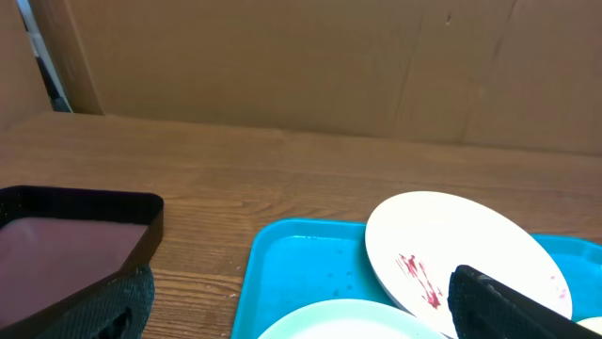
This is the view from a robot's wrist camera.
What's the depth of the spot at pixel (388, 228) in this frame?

It's roughly 33.8 cm from the lens.

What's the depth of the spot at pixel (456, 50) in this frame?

It's roughly 52.2 cm from the lens.

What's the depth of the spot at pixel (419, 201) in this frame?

It's roughly 36.6 cm from the lens.

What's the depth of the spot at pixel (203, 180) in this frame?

It's roughly 44.4 cm from the lens.

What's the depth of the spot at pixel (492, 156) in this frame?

It's roughly 57.1 cm from the lens.

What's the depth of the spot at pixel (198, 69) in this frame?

It's roughly 59.6 cm from the lens.

